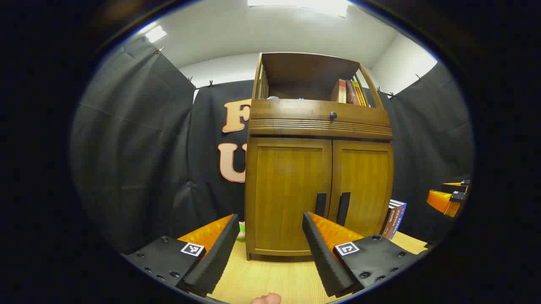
Query: Please tell me the depth of point (227, 86) as seen from the camera. I need it in centimetres. No need to be exact. Say it as you would aloud.
Result: one hundred seven centimetres
Query: Please tell me the depth of point (315, 246) as seen from the camera. I need it in centimetres. No need to be exact. Say it as you would aloud.
Result: nine centimetres
Query: Please tell me the depth of point (241, 88) as seen from the camera. I need it in centimetres. No need to be exact. Say it as you would aloud.
Result: one hundred five centimetres
Query: Please tell me the depth of point (247, 199) as seen from the camera. I need it in centimetres. No need to be exact. Say it as you would aloud.
Result: forty-two centimetres
